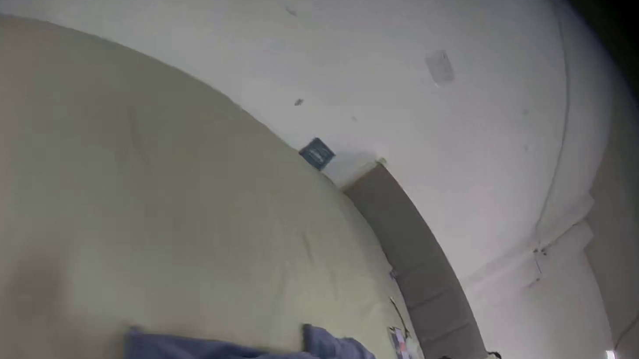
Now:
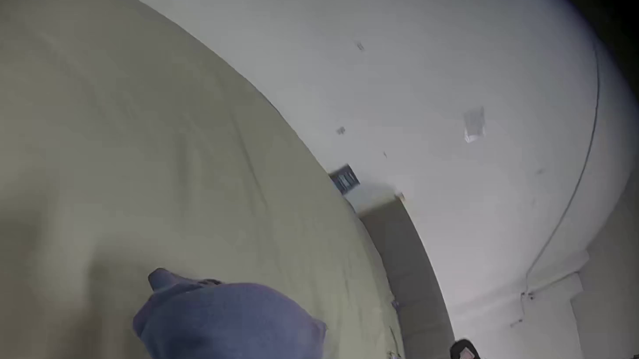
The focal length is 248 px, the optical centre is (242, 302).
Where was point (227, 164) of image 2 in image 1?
[90, 132]
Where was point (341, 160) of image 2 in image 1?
[309, 135]
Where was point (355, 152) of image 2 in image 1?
[323, 124]
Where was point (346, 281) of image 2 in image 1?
[302, 242]
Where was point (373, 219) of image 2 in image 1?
[357, 191]
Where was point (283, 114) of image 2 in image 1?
[233, 98]
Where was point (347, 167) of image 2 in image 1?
[317, 140]
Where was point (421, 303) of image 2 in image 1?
[424, 269]
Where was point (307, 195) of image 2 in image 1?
[238, 157]
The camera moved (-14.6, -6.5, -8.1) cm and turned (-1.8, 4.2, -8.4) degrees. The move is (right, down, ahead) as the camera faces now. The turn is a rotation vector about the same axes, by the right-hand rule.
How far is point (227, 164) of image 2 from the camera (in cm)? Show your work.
Match in image 1: (90, 132)
Lens distortion: too large to triangulate
Estimated depth ≈ 27.5 cm
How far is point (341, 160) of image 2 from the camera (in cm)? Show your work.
Match in image 1: (309, 135)
Lens distortion: too large to triangulate
Estimated depth ≈ 109.1 cm
